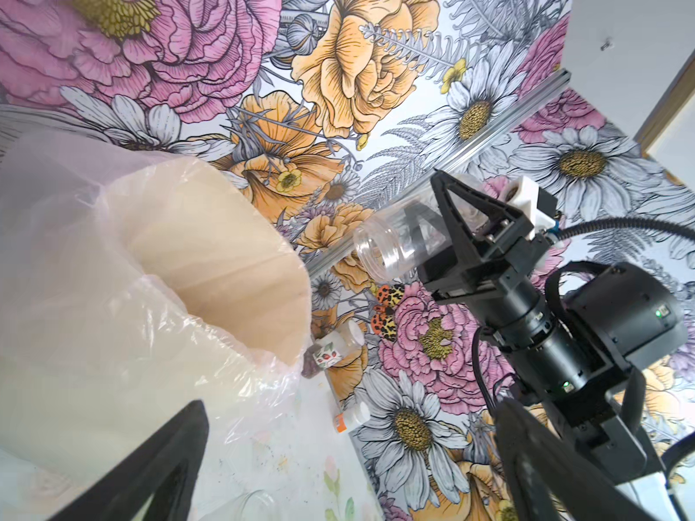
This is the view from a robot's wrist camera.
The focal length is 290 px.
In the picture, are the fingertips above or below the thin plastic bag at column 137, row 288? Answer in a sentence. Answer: In the picture, the fingertips are below the thin plastic bag at column 137, row 288.
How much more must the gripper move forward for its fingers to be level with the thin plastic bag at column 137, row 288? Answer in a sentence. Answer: The thin plastic bag is 9.3 centimetres ahead.
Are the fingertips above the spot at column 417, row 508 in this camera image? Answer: Yes.
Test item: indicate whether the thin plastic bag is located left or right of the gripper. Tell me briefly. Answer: Left, that's it.
